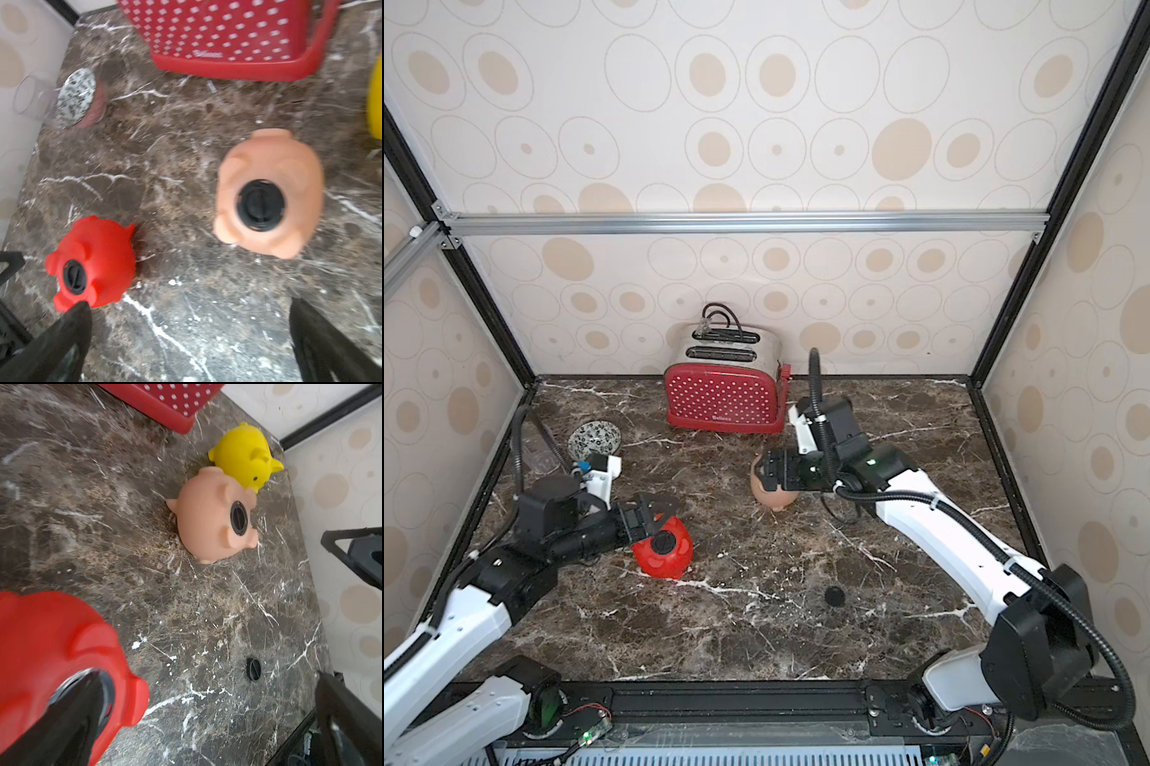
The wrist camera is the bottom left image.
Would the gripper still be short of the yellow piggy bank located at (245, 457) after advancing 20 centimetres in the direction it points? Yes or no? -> Yes
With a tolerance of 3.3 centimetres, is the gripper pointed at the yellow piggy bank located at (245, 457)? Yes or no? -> No
